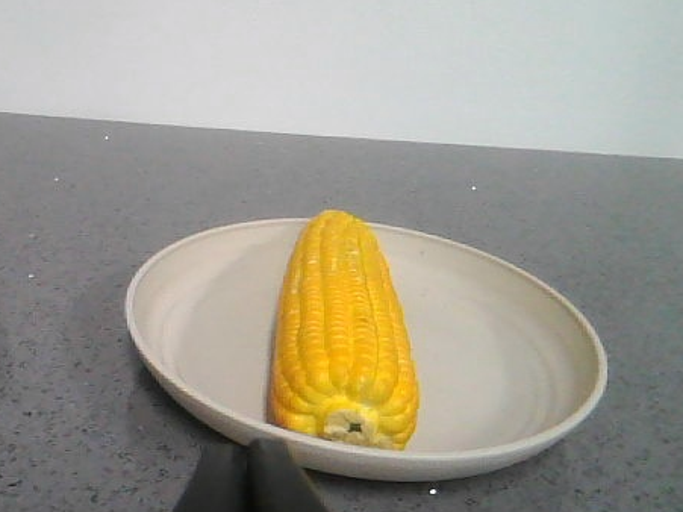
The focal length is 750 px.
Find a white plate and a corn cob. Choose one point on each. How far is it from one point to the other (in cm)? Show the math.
White plate: at (509, 359), depth ≈ 32.5 cm
Corn cob: at (344, 377), depth ≈ 23.8 cm
Offset in the image plane ≈ 8.3 cm
Depth offset = 32.5 - 23.8 = 8.7 cm
Total distance = √(offset in the image plane² + depth offset²) = √(8.3² + 8.7²) = 12.0 cm
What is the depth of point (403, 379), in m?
0.246
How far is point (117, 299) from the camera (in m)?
0.368
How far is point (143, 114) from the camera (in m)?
0.649
